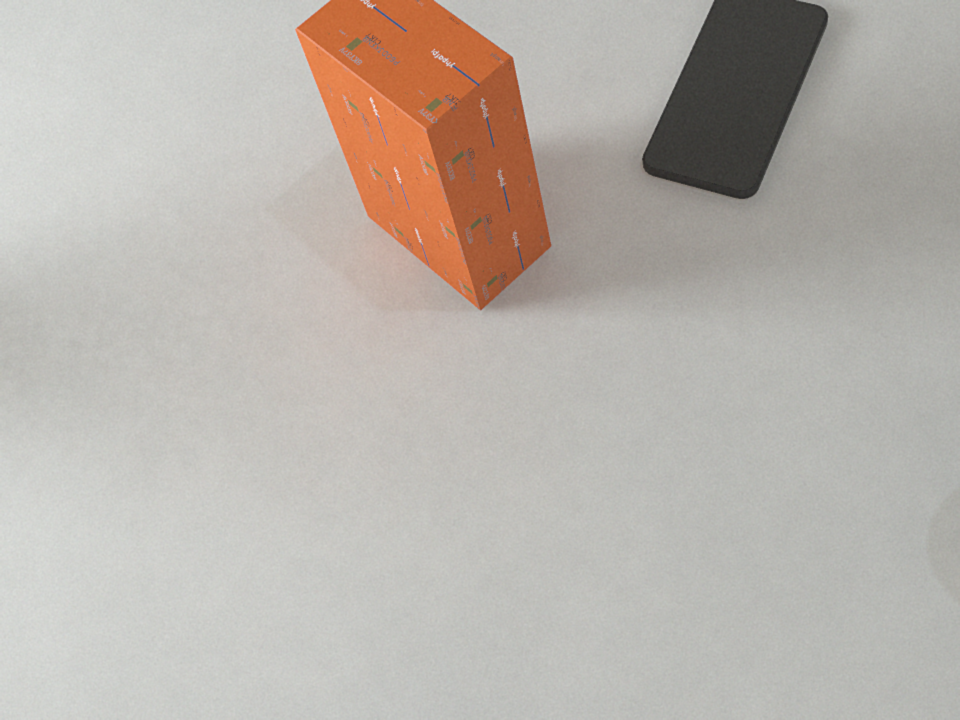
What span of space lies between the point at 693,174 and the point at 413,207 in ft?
0.604

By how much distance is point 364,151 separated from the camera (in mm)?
865

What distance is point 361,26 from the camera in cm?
79.6

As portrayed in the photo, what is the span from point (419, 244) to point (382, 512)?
169 mm

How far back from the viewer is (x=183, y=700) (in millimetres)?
825

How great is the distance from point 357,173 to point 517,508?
22.8 centimetres

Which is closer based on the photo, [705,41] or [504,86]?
[504,86]

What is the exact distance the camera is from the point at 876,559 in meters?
0.803

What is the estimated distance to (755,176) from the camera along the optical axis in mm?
921

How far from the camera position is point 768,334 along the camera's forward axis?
877 mm

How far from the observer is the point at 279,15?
3.467 ft

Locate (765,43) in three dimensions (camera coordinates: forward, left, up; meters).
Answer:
(0.969, -0.186, 0.206)

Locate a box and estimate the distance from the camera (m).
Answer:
[432,137], 0.764 m

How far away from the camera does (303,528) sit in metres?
0.863

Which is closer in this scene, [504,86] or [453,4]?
[504,86]

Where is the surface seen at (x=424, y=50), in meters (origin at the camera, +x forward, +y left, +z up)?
(0.781, 0.029, 0.162)

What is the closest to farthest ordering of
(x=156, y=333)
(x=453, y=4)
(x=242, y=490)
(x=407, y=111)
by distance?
(x=407, y=111) → (x=242, y=490) → (x=156, y=333) → (x=453, y=4)

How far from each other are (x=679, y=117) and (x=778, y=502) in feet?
0.878
